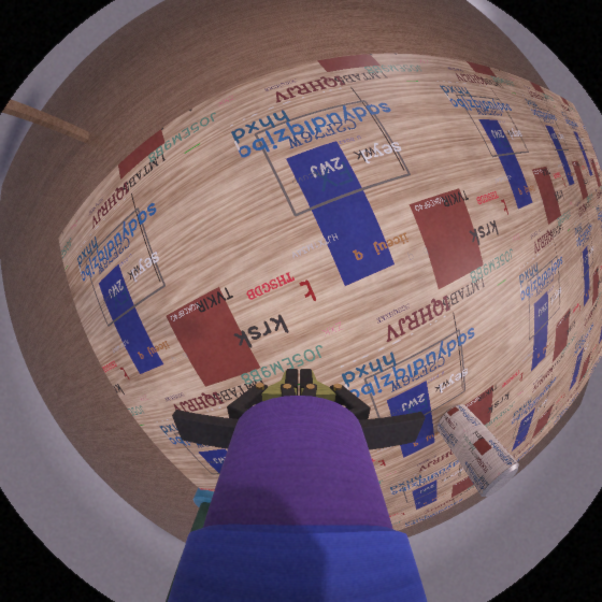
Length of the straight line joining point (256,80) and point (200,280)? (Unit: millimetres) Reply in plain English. Roughly 239 mm in a straight line.
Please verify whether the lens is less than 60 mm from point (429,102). No
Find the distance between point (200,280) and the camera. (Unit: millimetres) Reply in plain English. I'd say 201 mm.
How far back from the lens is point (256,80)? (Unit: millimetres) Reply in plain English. Point (256,80) sits about 156 mm away.
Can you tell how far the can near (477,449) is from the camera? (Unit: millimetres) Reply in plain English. I'd estimate 147 mm.
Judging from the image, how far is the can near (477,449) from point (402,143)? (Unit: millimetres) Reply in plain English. About 340 mm apart.
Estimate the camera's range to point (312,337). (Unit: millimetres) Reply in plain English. Maybe 210 mm.
